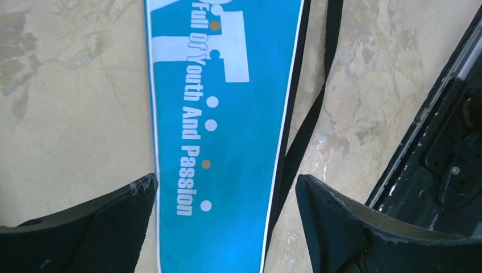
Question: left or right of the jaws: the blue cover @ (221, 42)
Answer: Left

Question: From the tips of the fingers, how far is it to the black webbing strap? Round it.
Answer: 6 inches

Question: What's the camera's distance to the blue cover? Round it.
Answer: 10 inches

